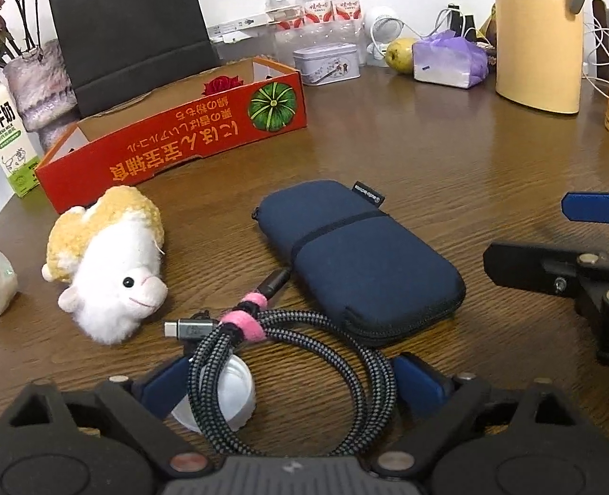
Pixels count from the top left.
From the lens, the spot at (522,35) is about 13.9 inches away.
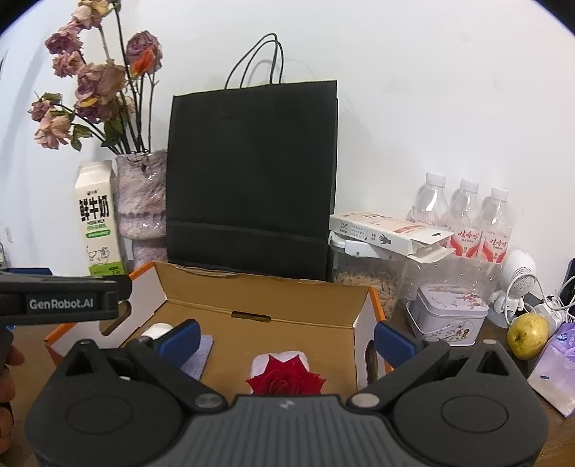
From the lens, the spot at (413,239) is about 11.0 inches away.
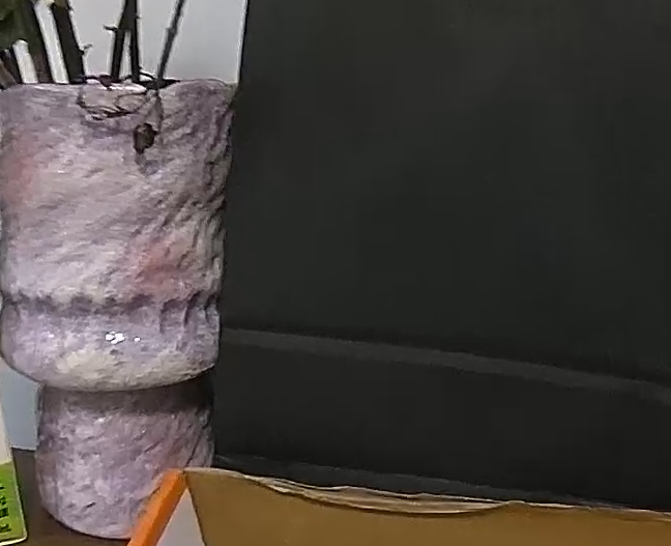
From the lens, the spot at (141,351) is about 14.1 inches away.
